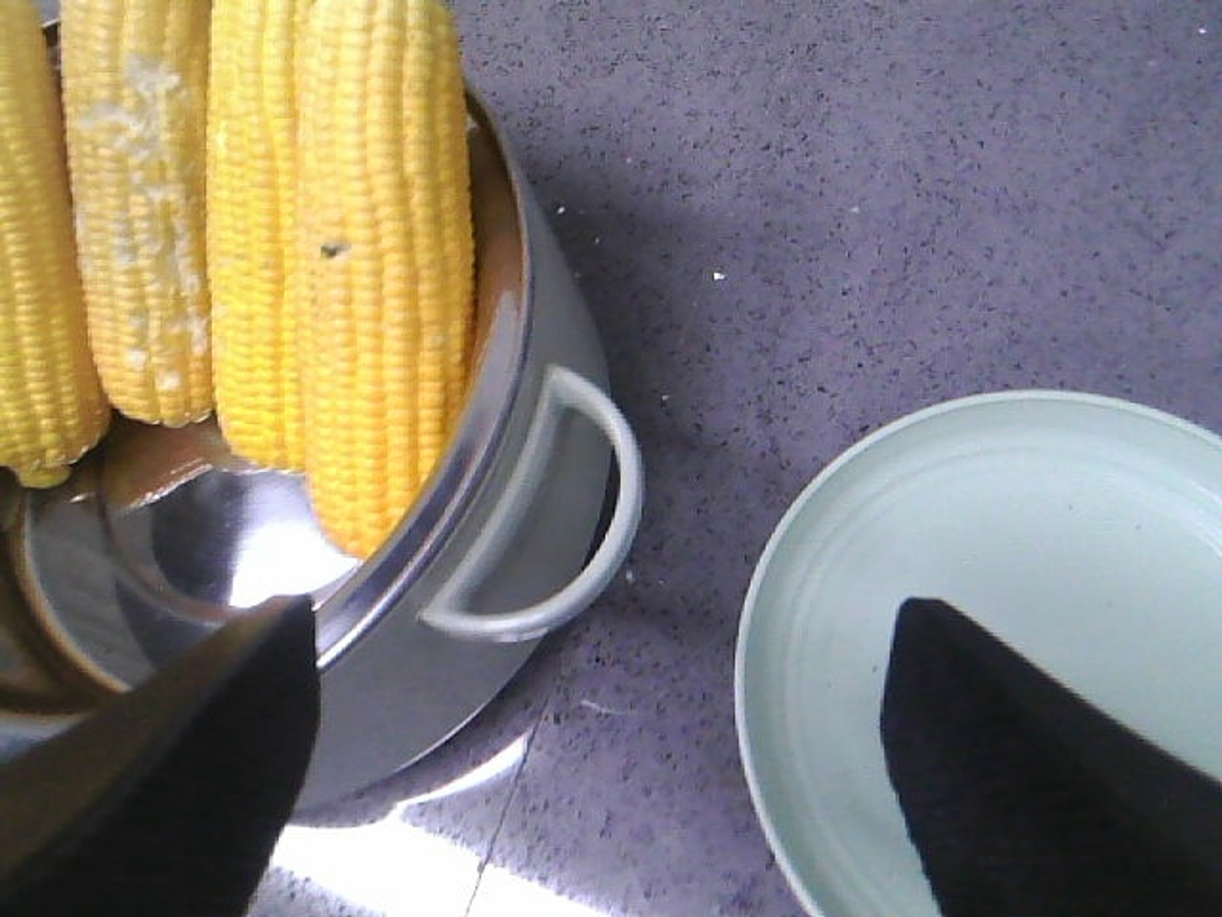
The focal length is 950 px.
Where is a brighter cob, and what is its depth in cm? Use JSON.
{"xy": [52, 405], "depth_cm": 30.9}
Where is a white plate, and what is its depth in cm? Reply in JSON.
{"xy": [1058, 514], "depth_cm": 32.3}
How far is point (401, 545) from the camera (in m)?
0.226
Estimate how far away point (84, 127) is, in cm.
27.5
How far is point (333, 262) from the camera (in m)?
0.242
